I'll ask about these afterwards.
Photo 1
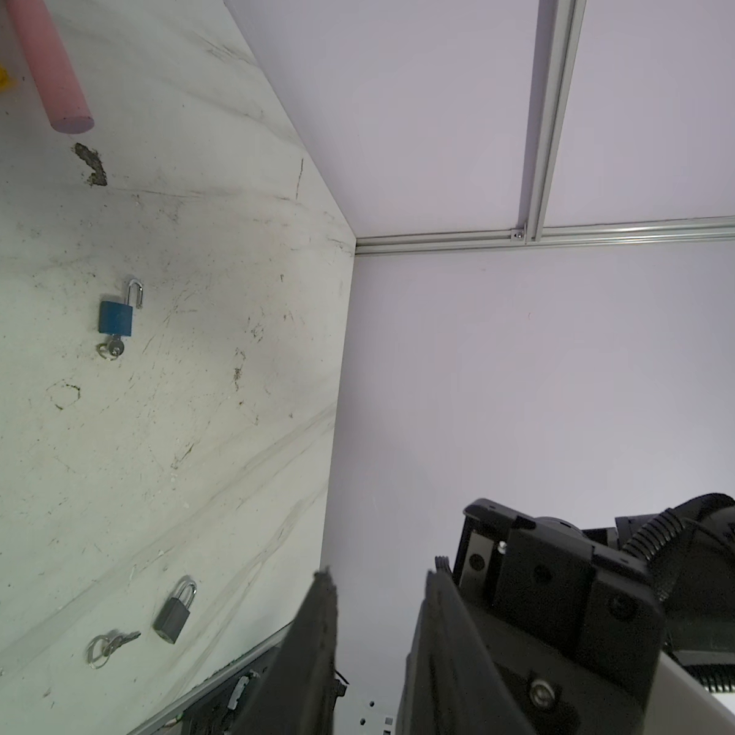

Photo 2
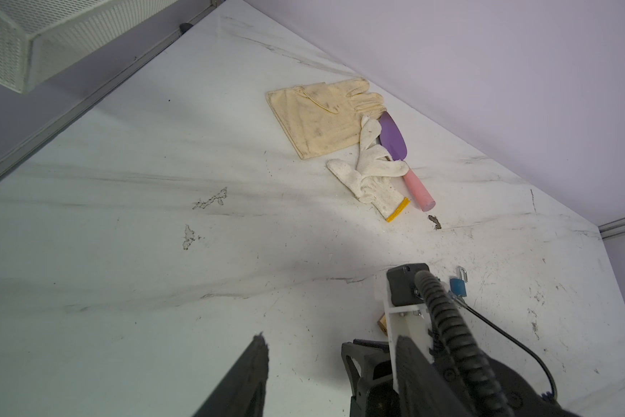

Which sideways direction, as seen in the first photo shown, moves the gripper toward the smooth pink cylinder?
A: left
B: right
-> A
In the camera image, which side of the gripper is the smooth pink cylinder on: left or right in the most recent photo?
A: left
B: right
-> B
